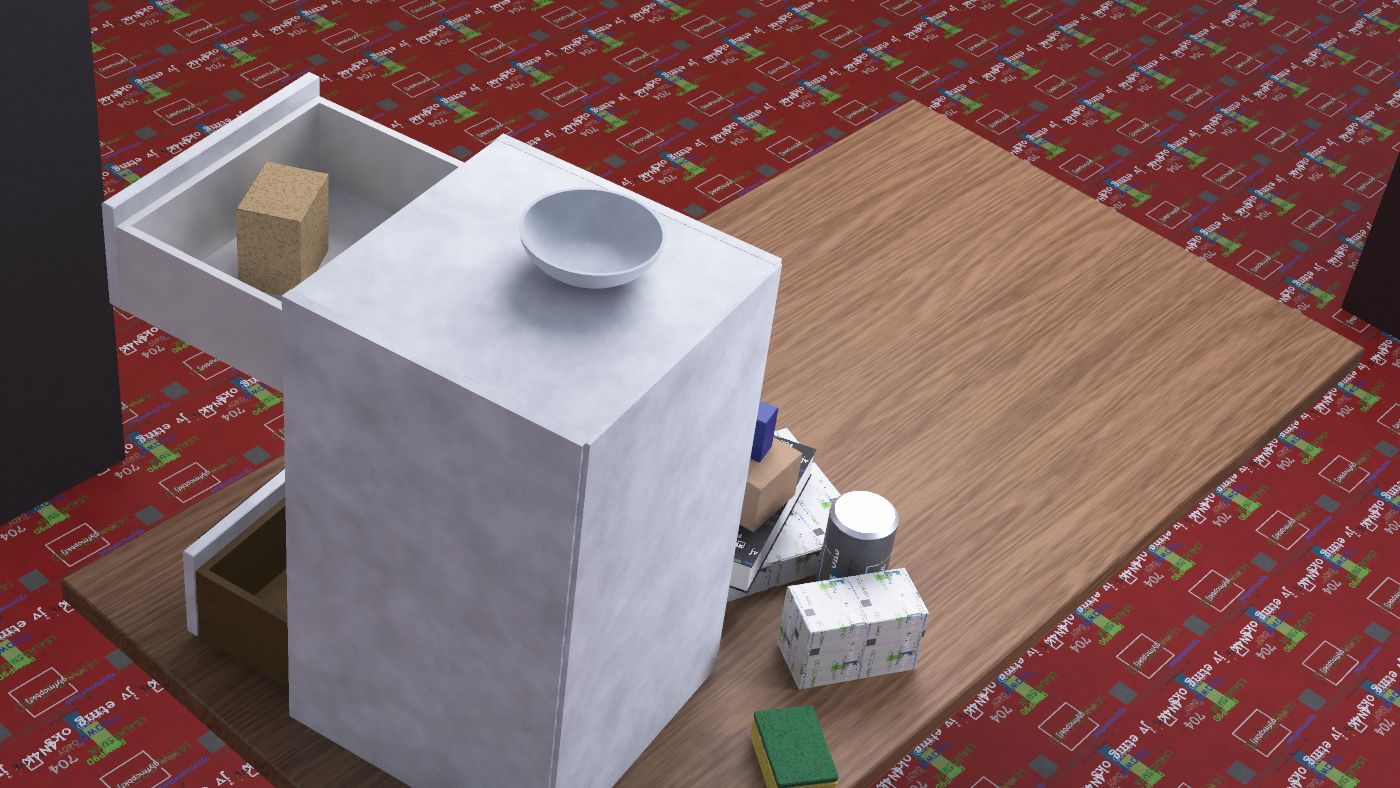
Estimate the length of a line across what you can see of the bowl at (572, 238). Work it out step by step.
Physical size ~ 11.3 cm
Endpoints: (521, 238), (665, 238)
Apparent size = 665 - 521 = 144 px
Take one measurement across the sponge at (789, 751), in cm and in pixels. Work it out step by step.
Physical size ~ 6.3 cm
Endpoints: (759, 761), (825, 740)
Apparent size = sqrt((825 - 759)**2 + (761 - 740)**2) = 69 px
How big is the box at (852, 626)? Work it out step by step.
Physical size ~ 14.7 cm
Endpoints: (777, 640), (928, 614)
Apparent size = sqrt((928 - 777)**2 + (640 - 614)**2) = 153 px
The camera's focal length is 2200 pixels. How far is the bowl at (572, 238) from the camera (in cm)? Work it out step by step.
Distance = focal length * physical size / apparent size = 2200 * 11.3 / 144 = 172.6 cm
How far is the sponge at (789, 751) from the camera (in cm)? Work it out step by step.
Distance = focal length * physical size / apparent size = 2200 * 6.3 / 69 = 200.9 cm
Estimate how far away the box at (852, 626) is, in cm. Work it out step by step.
Distance = focal length * physical size / apparent size = 2200 * 14.7 / 153 = 211.4 cm
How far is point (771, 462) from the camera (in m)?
2.118
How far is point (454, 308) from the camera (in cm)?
168.5
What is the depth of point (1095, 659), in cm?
339.9
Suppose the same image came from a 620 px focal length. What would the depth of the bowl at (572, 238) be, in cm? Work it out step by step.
Distance = focal length * physical size / apparent size = 620 * 11.3 / 144 = 48.7 cm
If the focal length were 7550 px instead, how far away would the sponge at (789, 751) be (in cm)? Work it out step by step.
Distance = focal length * physical size / apparent size = 7550 * 6.3 / 69 = 689.3 cm
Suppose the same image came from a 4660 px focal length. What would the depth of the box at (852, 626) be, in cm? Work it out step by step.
Distance = focal length * physical size / apparent size = 4660 * 14.7 / 153 = 447.7 cm
